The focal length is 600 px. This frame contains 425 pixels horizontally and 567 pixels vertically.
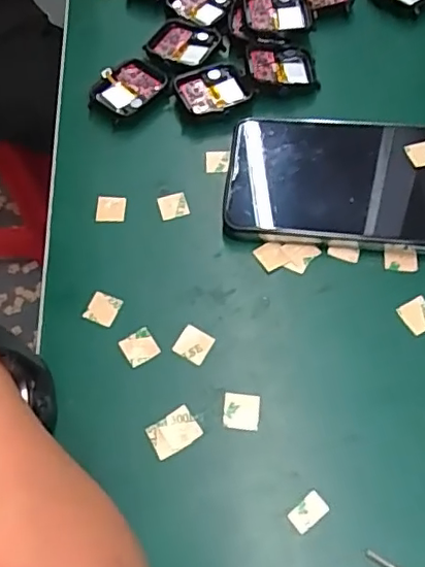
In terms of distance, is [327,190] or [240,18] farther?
[240,18]

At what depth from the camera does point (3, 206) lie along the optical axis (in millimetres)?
1208

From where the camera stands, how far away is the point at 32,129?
705 mm

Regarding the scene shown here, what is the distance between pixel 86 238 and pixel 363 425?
0.542ft

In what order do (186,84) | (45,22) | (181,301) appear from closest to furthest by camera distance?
1. (181,301)
2. (186,84)
3. (45,22)

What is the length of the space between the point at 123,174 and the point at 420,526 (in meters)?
0.221

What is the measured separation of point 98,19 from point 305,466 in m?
0.323

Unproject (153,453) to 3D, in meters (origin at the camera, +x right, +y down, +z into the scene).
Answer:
(-0.026, 0.073, 0.268)

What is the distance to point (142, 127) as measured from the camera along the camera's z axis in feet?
1.174

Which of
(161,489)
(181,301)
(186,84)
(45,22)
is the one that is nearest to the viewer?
(161,489)

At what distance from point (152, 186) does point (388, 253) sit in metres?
0.130

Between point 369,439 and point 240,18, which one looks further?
point 240,18

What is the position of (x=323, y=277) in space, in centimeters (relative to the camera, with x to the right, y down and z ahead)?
(5.5, -0.3, 30.6)

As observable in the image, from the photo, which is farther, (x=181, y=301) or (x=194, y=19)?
(x=194, y=19)

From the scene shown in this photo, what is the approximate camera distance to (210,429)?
0.272 meters

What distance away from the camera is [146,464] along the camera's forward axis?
266 mm

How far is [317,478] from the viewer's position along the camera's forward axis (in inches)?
10.33

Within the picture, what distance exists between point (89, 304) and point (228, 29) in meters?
0.205

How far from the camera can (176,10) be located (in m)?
0.390

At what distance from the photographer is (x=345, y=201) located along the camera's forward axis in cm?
31.2

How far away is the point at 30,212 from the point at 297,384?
78.4 cm

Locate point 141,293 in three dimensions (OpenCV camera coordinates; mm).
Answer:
(-36, 5, 303)

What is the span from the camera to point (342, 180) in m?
0.317
